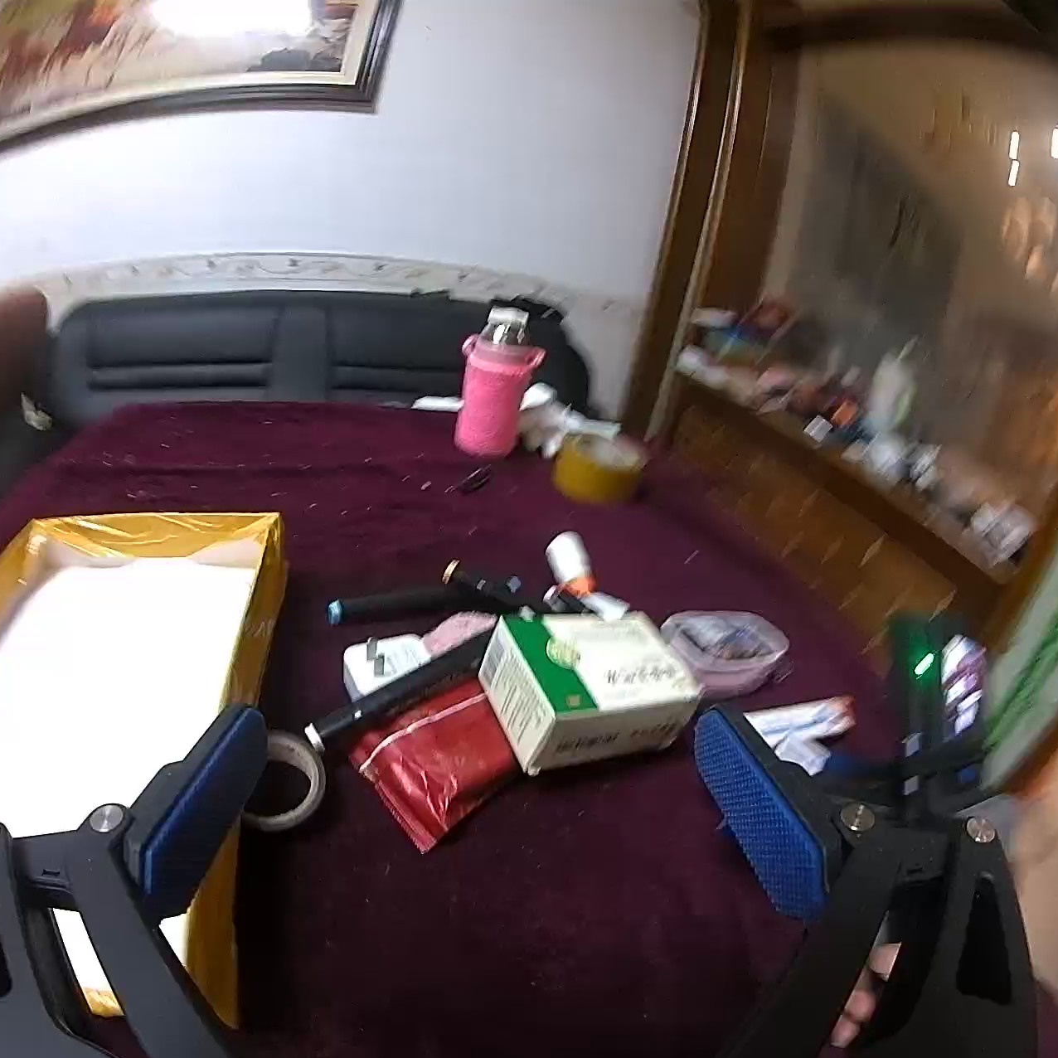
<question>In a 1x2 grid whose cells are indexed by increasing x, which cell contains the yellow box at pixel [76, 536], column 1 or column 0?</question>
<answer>column 0</answer>
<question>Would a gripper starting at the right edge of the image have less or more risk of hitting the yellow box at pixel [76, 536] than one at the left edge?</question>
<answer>less</answer>
